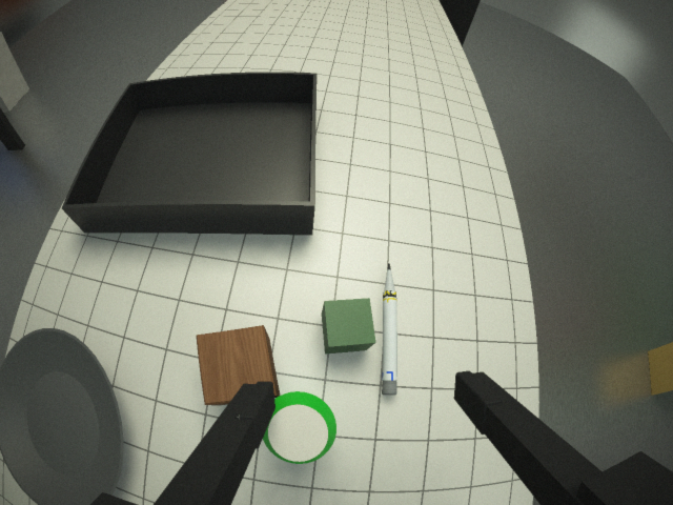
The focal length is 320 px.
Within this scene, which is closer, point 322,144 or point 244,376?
point 244,376

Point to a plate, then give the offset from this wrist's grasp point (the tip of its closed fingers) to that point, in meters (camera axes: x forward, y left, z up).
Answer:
(59,420), offset (0.055, 0.284, -0.096)

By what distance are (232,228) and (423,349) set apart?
0.714ft

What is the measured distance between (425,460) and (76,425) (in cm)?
32.8

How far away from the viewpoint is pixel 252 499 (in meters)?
0.20

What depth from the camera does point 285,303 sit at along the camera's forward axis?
28.7 centimetres

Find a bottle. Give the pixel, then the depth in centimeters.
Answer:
[300,428], 14.1 centimeters

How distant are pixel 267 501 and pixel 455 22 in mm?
1557

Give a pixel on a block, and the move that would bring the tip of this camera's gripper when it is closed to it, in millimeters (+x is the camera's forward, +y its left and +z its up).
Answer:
(347, 325), offset (105, 5, 10)

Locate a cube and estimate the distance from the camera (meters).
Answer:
(235, 362), 0.209 meters

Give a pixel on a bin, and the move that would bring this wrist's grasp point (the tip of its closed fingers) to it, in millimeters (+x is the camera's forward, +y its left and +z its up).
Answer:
(203,158), offset (211, 175, 181)

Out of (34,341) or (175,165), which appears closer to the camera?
(34,341)

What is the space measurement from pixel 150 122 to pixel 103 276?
234 mm

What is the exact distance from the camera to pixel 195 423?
22.8 centimetres

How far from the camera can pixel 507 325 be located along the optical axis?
11.80 inches

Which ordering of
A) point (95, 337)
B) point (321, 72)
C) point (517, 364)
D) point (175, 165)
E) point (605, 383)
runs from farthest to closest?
point (605, 383), point (321, 72), point (175, 165), point (517, 364), point (95, 337)

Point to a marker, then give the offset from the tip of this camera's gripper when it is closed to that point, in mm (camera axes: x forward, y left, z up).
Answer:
(389, 337), offset (129, -32, -7)

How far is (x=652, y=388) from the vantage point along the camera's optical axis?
3.009ft

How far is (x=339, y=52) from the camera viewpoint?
504 millimetres

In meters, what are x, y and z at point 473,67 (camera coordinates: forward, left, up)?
(1.879, -0.985, 1.325)

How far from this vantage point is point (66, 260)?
27.4 centimetres

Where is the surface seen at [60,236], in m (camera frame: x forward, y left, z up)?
(0.286, 0.336, 0.020)

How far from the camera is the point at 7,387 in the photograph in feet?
0.60
